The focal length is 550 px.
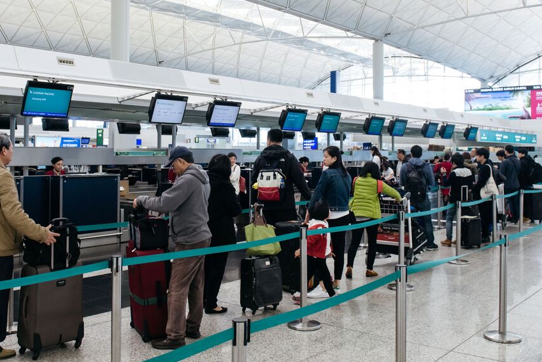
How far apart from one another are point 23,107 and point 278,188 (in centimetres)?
564

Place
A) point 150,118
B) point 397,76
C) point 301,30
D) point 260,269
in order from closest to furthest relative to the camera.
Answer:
point 260,269 < point 150,118 < point 301,30 < point 397,76

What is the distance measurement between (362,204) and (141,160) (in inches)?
376

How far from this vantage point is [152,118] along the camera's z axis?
39.7ft

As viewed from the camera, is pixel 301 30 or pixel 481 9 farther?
pixel 301 30

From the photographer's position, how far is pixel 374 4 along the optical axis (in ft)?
82.4

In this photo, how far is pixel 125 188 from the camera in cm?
1499

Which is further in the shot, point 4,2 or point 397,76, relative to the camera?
point 397,76

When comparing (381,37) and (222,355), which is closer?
(222,355)

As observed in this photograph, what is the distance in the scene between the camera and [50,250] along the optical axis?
4.97 meters

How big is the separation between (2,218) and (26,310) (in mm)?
837

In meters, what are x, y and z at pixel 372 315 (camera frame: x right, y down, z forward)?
(1.14, 1.51, 6.44)

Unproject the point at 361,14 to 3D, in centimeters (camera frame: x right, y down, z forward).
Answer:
(417, -772, 2517)

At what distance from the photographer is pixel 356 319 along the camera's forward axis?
6.28m

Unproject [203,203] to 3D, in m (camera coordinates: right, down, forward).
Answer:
(-0.67, 0.22, 5.42)

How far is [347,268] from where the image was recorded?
8.20 meters

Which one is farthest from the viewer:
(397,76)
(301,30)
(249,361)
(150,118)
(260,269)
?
(397,76)

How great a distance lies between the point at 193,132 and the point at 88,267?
45.4 m

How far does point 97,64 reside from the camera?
10.8m

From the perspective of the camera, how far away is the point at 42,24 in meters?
31.0

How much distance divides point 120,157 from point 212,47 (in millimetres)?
24982

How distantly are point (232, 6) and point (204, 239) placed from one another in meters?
30.0

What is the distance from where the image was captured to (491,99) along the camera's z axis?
1649 inches
